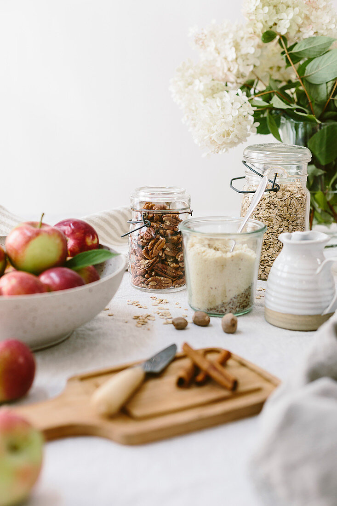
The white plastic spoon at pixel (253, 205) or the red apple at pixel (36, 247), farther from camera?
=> The white plastic spoon
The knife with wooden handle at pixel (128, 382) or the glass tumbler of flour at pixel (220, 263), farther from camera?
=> The glass tumbler of flour
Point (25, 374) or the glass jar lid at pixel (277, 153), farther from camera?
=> The glass jar lid at pixel (277, 153)
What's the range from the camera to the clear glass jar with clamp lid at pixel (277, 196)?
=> About 105.5 cm
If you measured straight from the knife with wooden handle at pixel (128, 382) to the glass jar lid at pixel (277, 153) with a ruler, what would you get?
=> About 46.0 cm
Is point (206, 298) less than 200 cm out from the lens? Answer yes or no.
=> Yes
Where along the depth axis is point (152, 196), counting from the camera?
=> About 104.9 cm
